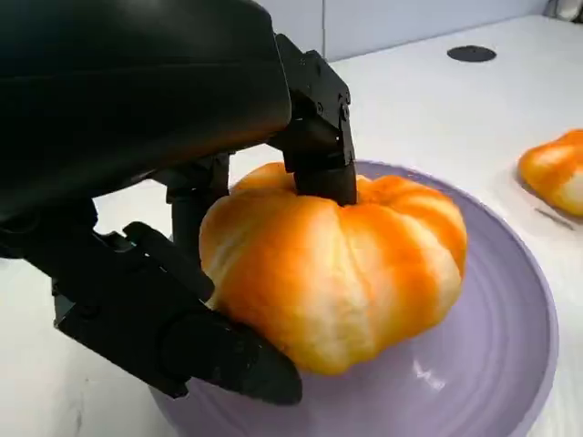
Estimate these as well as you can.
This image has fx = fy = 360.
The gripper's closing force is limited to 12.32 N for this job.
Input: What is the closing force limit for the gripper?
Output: The closing force is limited to 12.32 N.
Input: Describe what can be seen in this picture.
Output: A black gripper reaches in from the left and holds a rounded, lobed item with orange and cream colouring above a purple dish. The dish sits on a white surface, and part of another orange and cream item shows at the right edge. A dark round spot is visible on the surface towards the back.
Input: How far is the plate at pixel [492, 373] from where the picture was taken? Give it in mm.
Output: I'd say 158mm.
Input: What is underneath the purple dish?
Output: A white surface
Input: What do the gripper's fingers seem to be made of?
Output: Black plastic or rubber
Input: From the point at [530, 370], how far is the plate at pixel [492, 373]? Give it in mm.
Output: I get 15mm.
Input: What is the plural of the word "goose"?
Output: Geese
